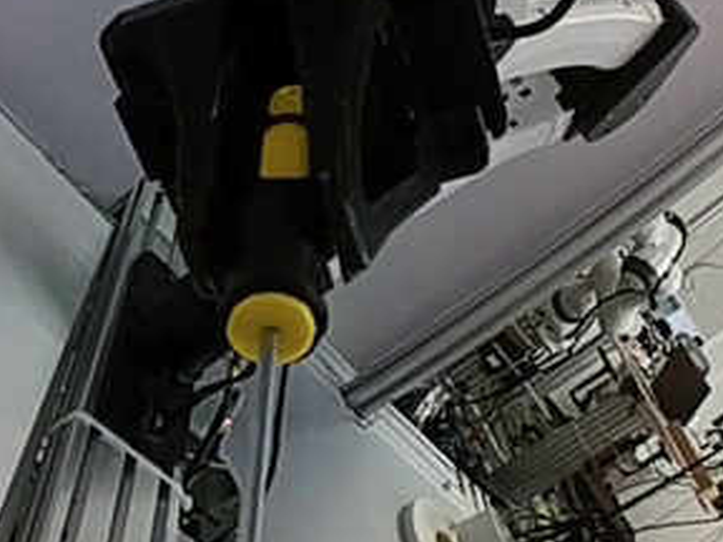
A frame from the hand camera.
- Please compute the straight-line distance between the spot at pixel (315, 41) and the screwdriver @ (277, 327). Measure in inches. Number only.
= 2.7
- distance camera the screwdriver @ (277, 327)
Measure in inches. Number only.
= 5.3
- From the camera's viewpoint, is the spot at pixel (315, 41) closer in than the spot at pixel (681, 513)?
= yes
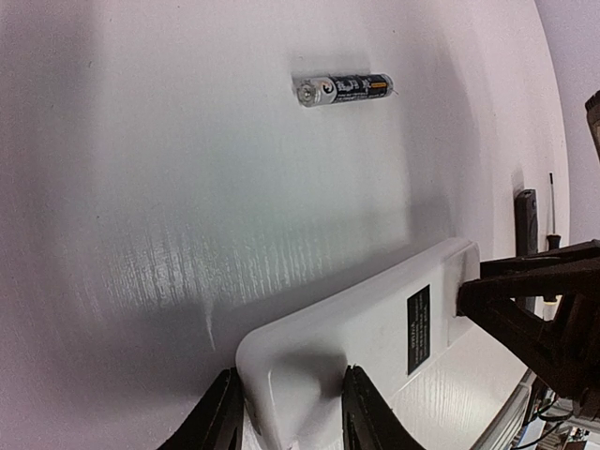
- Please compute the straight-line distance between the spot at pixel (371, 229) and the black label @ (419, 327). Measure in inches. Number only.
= 1.8
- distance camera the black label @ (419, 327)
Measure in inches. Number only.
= 4.7
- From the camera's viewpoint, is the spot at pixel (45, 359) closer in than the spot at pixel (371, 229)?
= yes
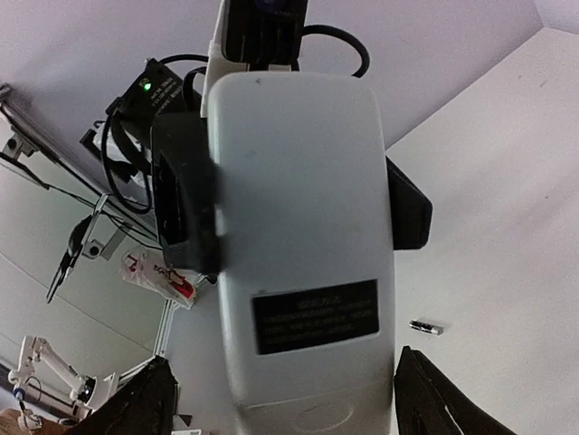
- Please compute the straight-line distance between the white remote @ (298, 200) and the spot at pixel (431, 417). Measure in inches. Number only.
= 2.8
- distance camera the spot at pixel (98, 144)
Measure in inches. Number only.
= 14.6
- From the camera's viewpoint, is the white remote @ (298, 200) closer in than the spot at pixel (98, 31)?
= yes
